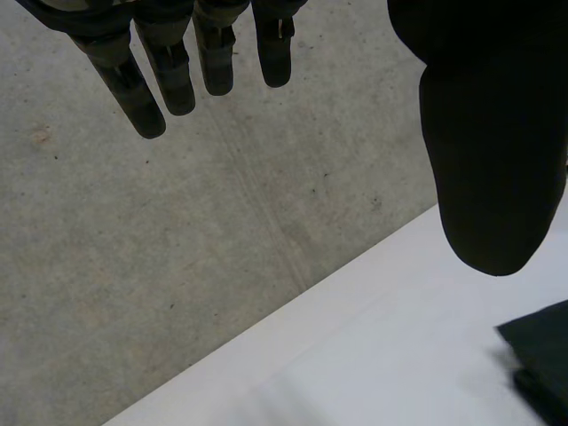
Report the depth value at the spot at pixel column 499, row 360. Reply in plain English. Close to 11.2in.
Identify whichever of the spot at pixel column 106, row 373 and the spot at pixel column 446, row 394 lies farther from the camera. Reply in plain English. the spot at pixel column 106, row 373
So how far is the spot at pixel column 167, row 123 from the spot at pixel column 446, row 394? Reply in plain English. It's about 19.9in.
